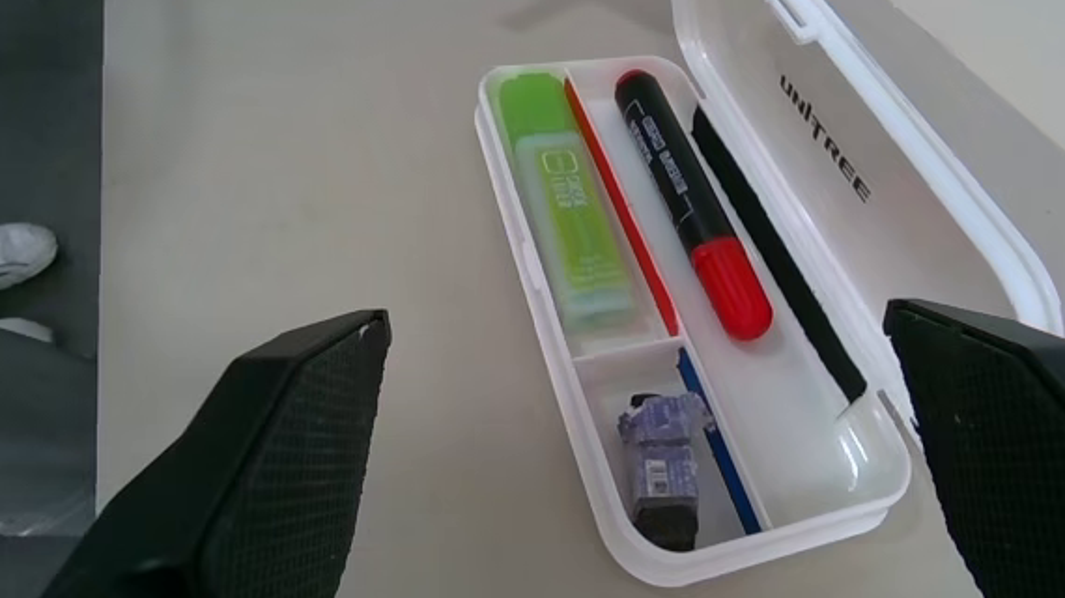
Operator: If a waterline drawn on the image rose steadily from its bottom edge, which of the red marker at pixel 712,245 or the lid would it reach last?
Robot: the red marker
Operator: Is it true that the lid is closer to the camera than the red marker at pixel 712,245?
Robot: yes
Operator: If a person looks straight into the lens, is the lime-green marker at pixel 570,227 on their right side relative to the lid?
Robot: yes
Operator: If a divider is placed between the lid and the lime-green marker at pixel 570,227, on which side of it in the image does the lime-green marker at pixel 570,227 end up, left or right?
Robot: left
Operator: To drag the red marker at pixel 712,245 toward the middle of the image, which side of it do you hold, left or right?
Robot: left
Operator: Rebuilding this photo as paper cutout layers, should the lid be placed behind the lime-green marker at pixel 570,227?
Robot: no
